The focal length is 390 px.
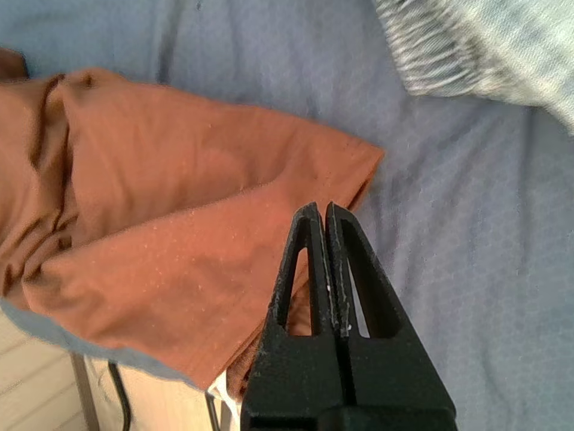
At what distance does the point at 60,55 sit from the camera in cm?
34.9

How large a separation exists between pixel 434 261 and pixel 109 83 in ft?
0.870

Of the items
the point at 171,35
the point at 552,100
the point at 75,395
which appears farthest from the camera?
the point at 75,395

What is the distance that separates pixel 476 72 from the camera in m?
0.196

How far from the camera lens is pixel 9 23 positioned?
1.193 feet

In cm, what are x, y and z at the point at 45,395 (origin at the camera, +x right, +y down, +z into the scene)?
(-87.6, 65.3, 139.2)

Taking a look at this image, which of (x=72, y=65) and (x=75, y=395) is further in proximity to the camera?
(x=75, y=395)

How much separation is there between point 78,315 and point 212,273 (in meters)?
0.130

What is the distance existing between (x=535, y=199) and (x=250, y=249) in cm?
17.2

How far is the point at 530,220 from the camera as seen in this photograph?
0.223m

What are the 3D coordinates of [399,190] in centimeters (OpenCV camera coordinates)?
(7.3, -1.6, 24.9)

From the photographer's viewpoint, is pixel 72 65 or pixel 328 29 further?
pixel 72 65

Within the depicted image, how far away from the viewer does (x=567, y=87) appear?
0.168 metres

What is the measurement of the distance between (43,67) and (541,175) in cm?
41.7

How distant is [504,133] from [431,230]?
70 mm

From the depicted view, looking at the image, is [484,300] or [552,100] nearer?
[552,100]

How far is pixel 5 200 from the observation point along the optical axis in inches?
13.46

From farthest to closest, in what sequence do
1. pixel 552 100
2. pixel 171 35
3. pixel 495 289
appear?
pixel 171 35 → pixel 495 289 → pixel 552 100

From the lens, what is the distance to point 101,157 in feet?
0.932

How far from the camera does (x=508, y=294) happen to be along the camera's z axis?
0.776 feet

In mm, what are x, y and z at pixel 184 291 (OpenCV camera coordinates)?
(-72, 54, 273)

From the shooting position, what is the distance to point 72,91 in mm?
288

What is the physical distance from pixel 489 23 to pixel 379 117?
92 mm
